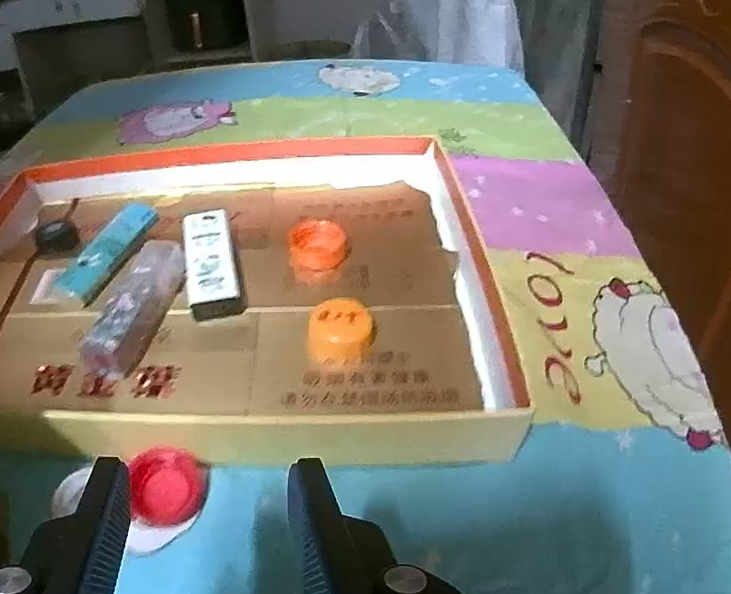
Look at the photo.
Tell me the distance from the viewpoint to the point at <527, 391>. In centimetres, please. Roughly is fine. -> roughly 20 cm
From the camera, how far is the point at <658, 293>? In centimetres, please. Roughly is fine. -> roughly 31 cm
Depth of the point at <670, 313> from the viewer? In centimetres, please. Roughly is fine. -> roughly 29 cm
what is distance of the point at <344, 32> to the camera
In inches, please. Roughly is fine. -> roughly 78 in
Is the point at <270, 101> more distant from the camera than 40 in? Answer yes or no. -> no
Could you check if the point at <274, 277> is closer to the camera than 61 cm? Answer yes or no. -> yes
